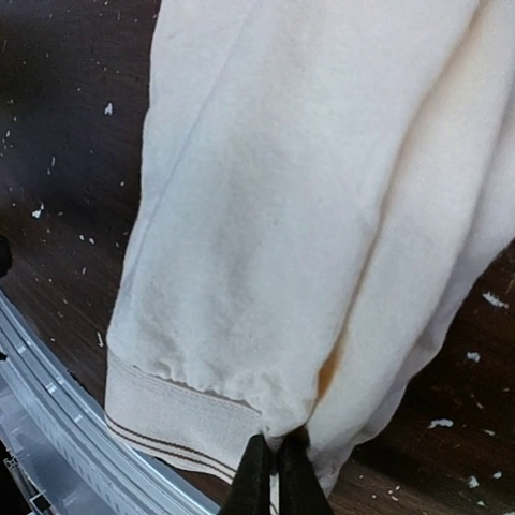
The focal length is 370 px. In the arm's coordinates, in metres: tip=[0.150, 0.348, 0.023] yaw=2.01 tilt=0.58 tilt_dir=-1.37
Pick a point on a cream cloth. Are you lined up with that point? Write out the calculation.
Cream cloth: at (343, 152)
Going straight down, the gripper lands at: (298, 424)
Error right in the image: about 0.018 m
Error up in the image: about 0.078 m
Image right, in the arm's axes = (cos(yaw), sin(yaw)) = (cos(2.01), sin(2.01)) = (-0.425, 0.905)
Image up, in the arm's axes = (-sin(yaw), cos(yaw)) = (-0.905, -0.425)
Move = error right * image right + error up * image up = 0.018 * (-0.425, 0.905) + 0.078 * (-0.905, -0.425) = (-0.078, -0.017) m
Goal = tip + move = (0.150, 0.348) + (-0.078, -0.017) = (0.072, 0.331) m
Length of the move = sqrt((-0.078)^2 + (-0.017)^2) = 0.080 m
Lined up (within 0.02 m)? 0.080 >= 0.02, so no
